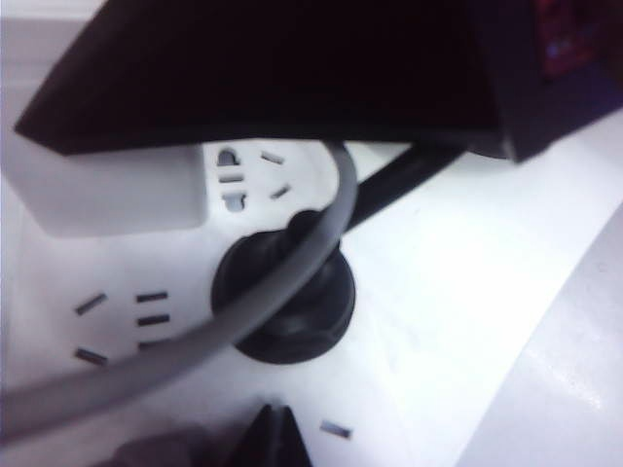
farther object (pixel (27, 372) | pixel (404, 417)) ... Pixel (404, 417)
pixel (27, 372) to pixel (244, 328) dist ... 50 mm
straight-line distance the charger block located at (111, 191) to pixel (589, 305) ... 173 mm
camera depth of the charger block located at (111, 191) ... 105 mm
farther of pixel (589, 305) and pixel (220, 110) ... Pixel (589, 305)
